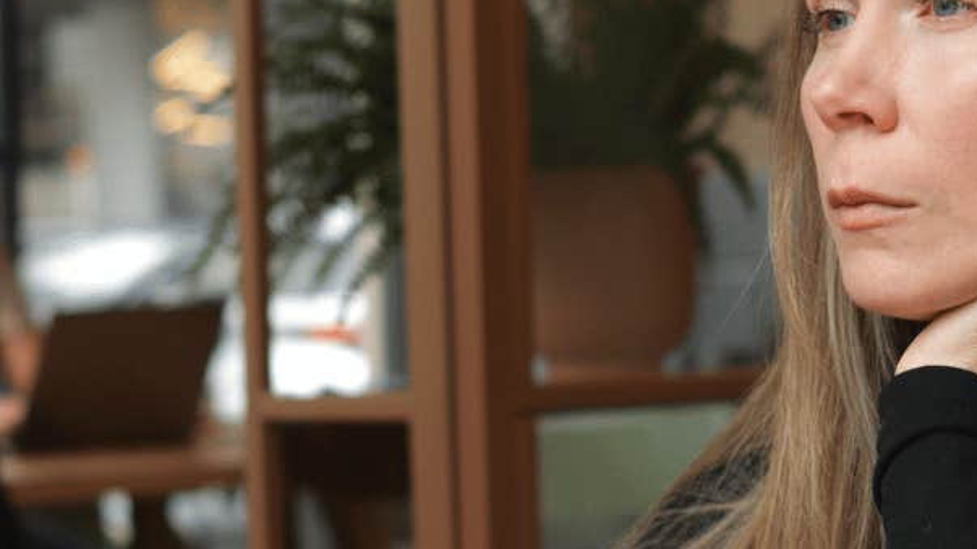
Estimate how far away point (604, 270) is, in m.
2.43
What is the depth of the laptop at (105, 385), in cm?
403.1
